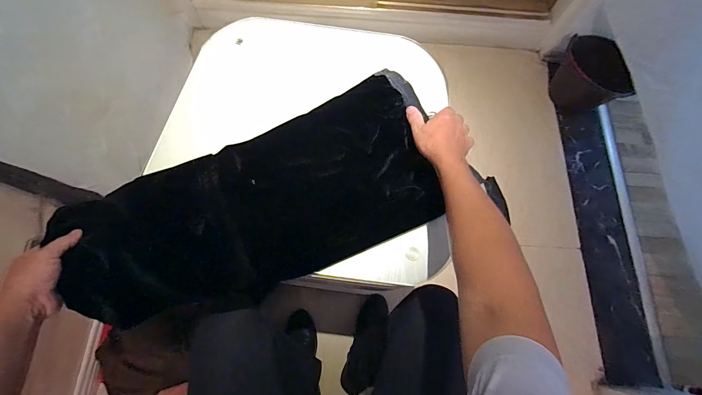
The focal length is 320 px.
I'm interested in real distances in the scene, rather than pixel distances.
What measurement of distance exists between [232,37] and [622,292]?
152.8 centimetres

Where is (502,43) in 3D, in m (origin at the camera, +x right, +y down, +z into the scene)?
(0.727, -0.739, 1.544)

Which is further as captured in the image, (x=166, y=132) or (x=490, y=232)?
(x=166, y=132)

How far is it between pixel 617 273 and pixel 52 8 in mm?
1908

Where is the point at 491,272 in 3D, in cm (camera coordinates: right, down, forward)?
(16.1, 8.5, 36.7)

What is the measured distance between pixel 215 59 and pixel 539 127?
1.340 meters

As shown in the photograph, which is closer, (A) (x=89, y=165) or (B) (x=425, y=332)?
(B) (x=425, y=332)

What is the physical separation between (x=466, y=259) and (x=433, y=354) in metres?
0.266

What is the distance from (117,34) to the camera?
3.303 feet

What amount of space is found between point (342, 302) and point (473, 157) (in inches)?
31.19

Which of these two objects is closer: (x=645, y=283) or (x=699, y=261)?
(x=699, y=261)

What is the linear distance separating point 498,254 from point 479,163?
1.039 meters

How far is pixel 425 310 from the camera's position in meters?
0.617

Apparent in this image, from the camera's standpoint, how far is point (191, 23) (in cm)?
142.6

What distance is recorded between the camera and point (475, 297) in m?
0.369

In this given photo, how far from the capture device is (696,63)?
0.935m

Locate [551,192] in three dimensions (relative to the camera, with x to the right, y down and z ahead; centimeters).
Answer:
(80.0, -2.1, 128.4)

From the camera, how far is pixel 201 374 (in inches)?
22.88

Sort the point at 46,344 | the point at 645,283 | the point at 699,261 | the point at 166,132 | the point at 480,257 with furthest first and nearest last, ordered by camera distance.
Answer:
1. the point at 645,283
2. the point at 699,261
3. the point at 46,344
4. the point at 166,132
5. the point at 480,257

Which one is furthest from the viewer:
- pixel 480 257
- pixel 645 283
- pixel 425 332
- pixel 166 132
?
pixel 645 283

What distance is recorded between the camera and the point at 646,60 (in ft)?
3.583

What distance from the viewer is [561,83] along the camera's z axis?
4.607ft

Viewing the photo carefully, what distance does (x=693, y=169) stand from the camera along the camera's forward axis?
94.5cm
